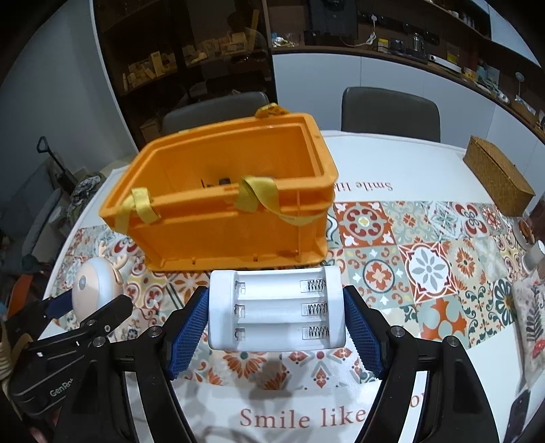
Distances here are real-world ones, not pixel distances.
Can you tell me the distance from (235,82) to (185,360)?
4.561ft

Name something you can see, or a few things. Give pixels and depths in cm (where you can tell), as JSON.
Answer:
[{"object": "white battery charger", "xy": [276, 308], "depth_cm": 10.9}, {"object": "woven box", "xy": [497, 181]}, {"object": "patterned tile runner", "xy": [426, 266], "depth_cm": 26.6}]

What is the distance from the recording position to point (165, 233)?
0.775 ft

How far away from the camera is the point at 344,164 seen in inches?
17.29

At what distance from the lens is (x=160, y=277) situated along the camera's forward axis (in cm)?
30.4

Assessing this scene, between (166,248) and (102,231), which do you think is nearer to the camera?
(166,248)

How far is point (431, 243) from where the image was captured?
289 mm

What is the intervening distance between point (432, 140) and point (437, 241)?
1.567 feet

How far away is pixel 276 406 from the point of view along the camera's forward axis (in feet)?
0.596

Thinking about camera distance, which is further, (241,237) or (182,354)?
(241,237)

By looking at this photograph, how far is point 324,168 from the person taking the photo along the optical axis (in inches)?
7.59

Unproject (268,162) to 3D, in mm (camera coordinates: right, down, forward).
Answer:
(-13, -127, 352)

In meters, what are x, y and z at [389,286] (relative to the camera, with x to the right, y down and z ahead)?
(0.159, 0.072, 0.258)

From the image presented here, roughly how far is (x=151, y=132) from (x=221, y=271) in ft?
4.264

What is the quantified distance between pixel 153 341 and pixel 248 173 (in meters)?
0.342

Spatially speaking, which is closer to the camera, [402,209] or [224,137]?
[224,137]

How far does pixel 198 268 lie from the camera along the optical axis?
0.291 meters

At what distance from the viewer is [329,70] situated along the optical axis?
0.683m
